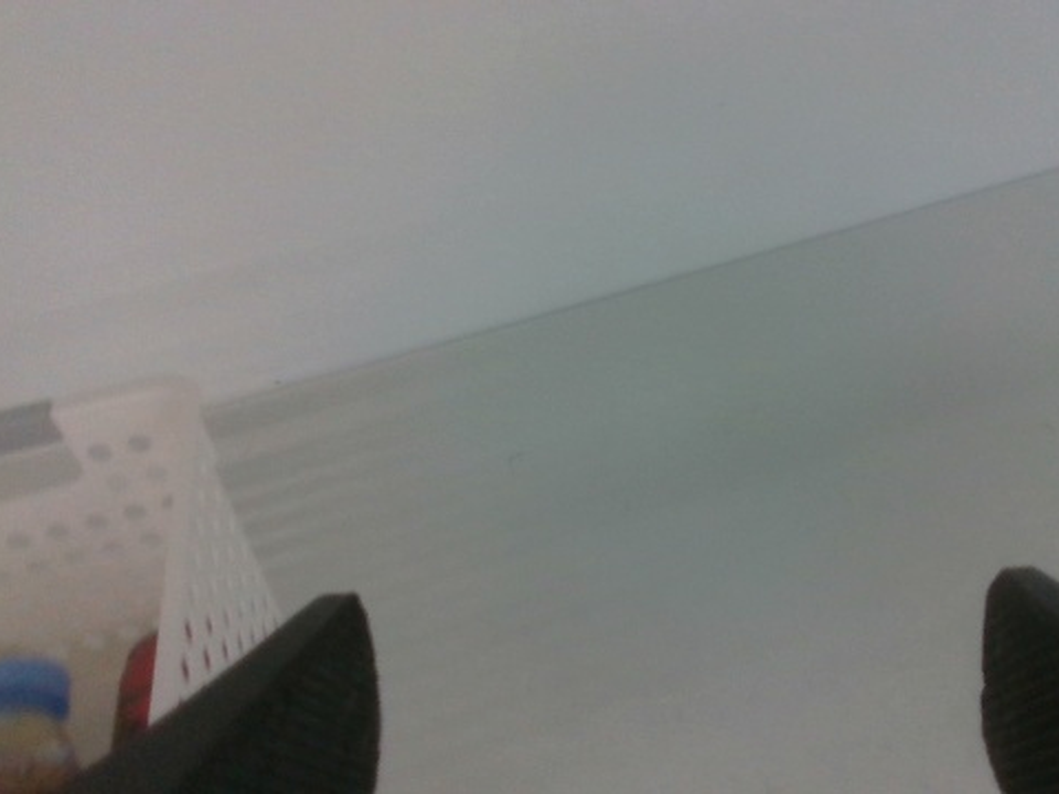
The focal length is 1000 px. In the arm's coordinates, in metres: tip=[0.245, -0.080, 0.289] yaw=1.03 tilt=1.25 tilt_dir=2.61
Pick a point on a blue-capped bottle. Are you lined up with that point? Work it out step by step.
Blue-capped bottle: pixel (14, 704)
Spot straight below the gripper: below the picture
Offset right in the picture ≈ -0.238 m
Offset up in the picture ≈ 0.128 m
Picture right, in the arm's axes = (cos(yaw), sin(yaw)) = (cos(1.03), sin(1.03)) = (0.515, 0.857)
Picture up, in the arm's axes = (-sin(yaw), cos(yaw)) = (-0.857, 0.515)
Move = offset right × picture right + offset up × picture up = -0.238 × (0.515, 0.857) + 0.128 × (-0.857, 0.515) = (-0.232, -0.138) m
Target = tip + move = (0.245, -0.080) + (-0.232, -0.138) = (0.013, -0.218) m
Length of the move = √((-0.232)² + (-0.138)²) = 0.270 m
Lined up (within 0.02 m)? 0.270 ≥ 0.02, so no
